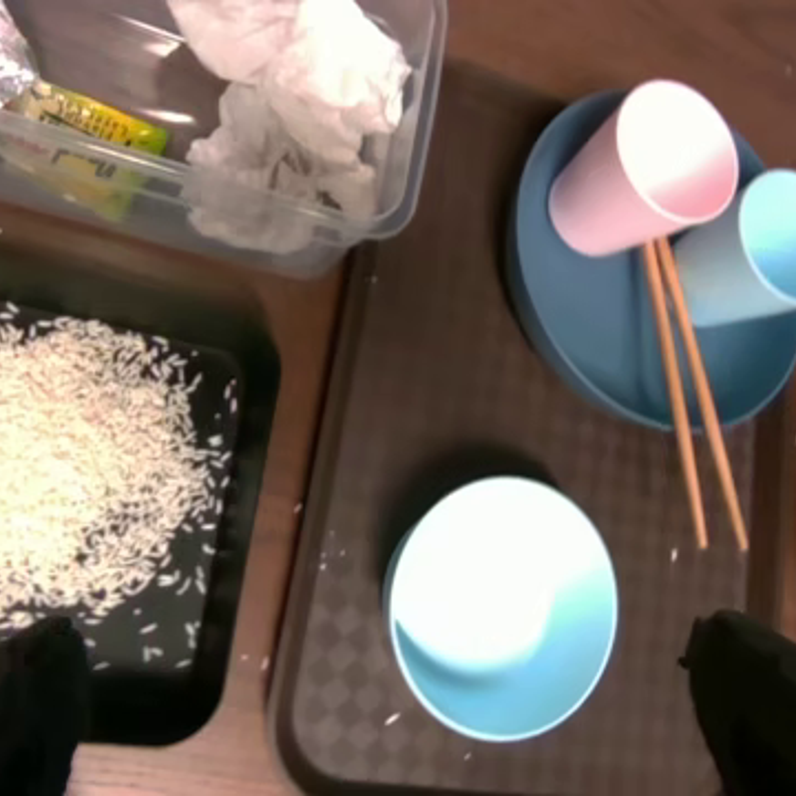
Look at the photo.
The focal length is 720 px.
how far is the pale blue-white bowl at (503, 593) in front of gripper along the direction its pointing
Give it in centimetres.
Looking down the gripper's axis, the fingertips are behind the pale blue-white bowl at (503, 593) by 22.5 cm.
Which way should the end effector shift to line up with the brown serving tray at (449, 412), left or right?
Measured against the claw, the brown serving tray at (449, 412) lies right.
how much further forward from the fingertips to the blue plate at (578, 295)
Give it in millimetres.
Measured along the approach axis, the fingertips are short of the blue plate at (578, 295) by 341 mm.
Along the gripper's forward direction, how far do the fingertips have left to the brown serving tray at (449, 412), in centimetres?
The gripper's remaining advance to be level with the brown serving tray at (449, 412) is 27.8 cm.
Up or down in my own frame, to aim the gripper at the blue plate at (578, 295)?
For pointing at the blue plate at (578, 295), the required vertical shift in the gripper's frame is down.
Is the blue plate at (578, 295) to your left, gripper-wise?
No
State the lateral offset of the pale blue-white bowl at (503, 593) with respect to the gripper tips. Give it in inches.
Taken left-right from the claw, the pale blue-white bowl at (503, 593) is located 2.5 in to the right.
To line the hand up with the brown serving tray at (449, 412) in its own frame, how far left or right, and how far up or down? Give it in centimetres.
In the tool frame, pointing the fingers straight at the brown serving tray at (449, 412) calls for a shift of 3.6 cm to the right and 10.7 cm down.
